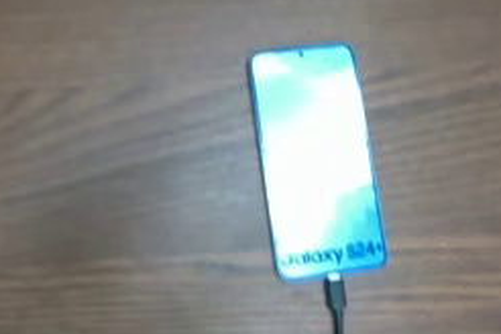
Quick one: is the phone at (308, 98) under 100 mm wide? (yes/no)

Yes

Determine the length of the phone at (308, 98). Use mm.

Around 156 mm, longest side.

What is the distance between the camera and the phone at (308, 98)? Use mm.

The phone at (308, 98) sits about 463 mm away.

